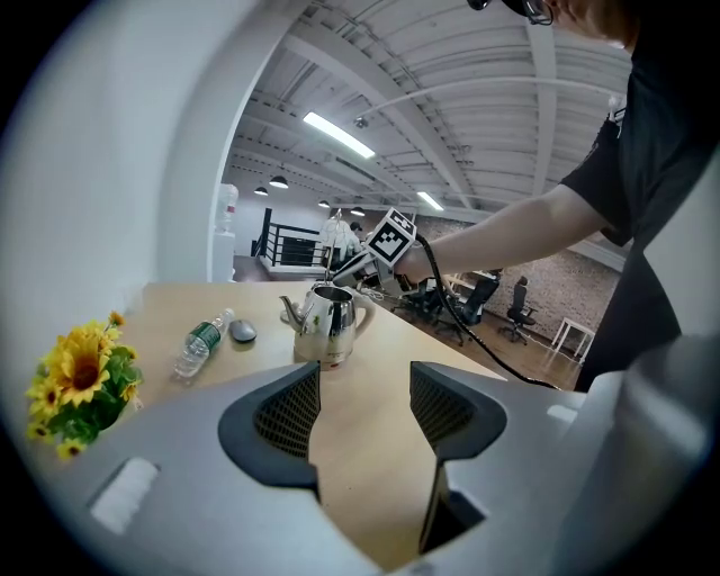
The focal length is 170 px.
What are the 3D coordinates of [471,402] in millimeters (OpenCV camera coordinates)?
(40, 43, 48)

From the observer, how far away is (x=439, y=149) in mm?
2107

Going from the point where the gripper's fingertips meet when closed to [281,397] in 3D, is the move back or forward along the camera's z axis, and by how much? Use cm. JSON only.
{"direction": "back", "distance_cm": 5.3}

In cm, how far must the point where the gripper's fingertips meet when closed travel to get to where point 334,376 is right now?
30.6

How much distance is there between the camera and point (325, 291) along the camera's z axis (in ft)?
1.361

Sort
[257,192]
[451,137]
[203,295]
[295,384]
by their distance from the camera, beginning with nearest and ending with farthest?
1. [295,384]
2. [203,295]
3. [451,137]
4. [257,192]

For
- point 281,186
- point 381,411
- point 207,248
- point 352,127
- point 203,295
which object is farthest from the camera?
point 281,186

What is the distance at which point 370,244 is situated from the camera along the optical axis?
286 mm

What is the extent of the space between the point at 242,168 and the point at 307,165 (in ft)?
6.239

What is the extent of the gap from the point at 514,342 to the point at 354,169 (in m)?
5.262

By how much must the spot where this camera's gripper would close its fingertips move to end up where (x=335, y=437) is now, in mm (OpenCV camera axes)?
(-51, 203, 116)

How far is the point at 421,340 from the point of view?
2.030 ft

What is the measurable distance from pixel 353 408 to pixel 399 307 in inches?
112.15

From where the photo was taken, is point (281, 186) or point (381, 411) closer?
point (381, 411)

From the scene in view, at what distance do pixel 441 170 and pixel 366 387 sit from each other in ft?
11.414

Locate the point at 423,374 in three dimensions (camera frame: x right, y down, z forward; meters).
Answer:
(0.031, 0.046, 0.077)

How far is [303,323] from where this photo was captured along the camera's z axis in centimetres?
36.4

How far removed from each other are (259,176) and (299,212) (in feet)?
5.403

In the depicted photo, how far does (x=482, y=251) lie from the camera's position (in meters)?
0.237

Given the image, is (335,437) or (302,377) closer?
(302,377)

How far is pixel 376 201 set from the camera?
5.073 metres

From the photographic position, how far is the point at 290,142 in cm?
304.6

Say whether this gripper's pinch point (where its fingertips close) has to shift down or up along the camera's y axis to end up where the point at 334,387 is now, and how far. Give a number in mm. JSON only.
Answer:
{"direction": "down", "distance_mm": 169}

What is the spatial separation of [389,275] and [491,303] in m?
4.985

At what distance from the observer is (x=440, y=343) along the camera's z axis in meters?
0.624

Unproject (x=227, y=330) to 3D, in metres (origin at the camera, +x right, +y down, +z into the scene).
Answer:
(-0.360, 0.124, 0.380)

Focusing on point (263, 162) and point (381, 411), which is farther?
point (263, 162)
